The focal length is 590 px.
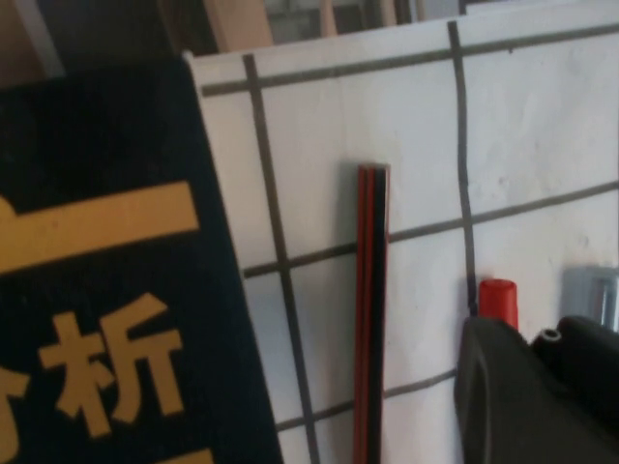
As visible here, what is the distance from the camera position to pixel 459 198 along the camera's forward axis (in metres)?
0.15

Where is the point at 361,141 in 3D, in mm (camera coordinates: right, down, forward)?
(12, -23, 140)

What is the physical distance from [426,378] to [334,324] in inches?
1.34

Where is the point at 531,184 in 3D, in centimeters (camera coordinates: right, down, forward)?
(5.9, -1.4, 15.8)

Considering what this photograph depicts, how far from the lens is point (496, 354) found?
96 mm

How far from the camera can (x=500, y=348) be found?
98 millimetres

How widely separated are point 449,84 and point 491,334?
6.8 centimetres

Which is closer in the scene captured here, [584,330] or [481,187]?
[584,330]

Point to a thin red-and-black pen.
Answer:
[370, 310]

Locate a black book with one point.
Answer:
[97, 290]

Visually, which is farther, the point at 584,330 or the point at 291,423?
the point at 291,423

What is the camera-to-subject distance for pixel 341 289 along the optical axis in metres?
0.15

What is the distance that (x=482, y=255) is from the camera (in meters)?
0.16

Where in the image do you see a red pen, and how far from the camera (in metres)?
(498, 298), 0.150 metres

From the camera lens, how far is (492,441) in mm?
70

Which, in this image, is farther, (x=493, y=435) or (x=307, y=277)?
(x=307, y=277)

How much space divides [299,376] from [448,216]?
57 mm

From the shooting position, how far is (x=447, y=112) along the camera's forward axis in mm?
147

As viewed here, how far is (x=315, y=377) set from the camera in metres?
0.15

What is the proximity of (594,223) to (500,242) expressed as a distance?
0.100ft
